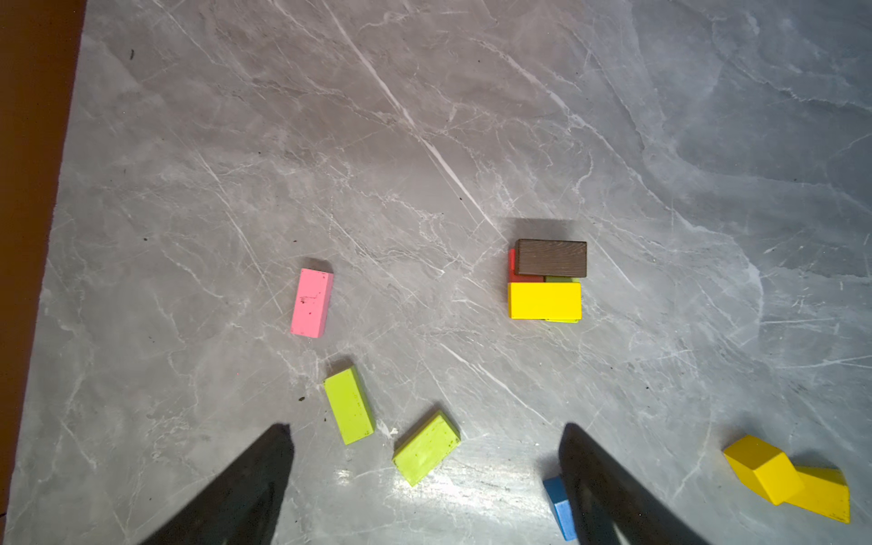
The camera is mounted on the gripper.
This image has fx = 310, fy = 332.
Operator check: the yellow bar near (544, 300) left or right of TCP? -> The yellow bar near (544, 300)? right.
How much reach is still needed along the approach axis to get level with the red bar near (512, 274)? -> 19.5 cm in the pointing direction.
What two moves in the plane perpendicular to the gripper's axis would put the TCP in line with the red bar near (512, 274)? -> The in-plane displacement from the gripper axis to the red bar near (512, 274) amounts to 8.6 cm to the right and 4.8 cm down.
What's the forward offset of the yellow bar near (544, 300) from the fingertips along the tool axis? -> 16.6 cm ahead.
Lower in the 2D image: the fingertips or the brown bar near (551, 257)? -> The fingertips are lower in the 2D image.
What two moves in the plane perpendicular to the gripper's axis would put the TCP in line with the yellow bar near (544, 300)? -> The gripper should go 10.8 cm to the right and 5.7 cm down.
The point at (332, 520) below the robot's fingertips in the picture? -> Yes.
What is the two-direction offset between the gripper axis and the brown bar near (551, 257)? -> To center the brown bar near (551, 257) on the tool axis, the gripper moves 11.5 cm to the right and 2.6 cm down.
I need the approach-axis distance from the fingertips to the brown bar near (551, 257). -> 18.4 cm more.
